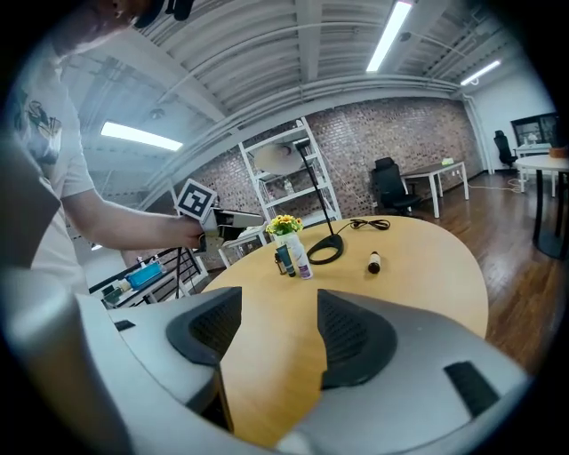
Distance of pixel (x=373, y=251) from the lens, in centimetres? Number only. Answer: 34.9
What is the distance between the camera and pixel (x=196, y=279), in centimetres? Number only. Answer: 275.2
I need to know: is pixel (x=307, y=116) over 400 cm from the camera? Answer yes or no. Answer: no
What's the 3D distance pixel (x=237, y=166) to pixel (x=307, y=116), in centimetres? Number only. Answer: 166.6
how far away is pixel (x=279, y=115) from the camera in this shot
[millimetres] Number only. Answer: 2165
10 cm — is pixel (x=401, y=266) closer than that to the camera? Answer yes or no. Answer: no
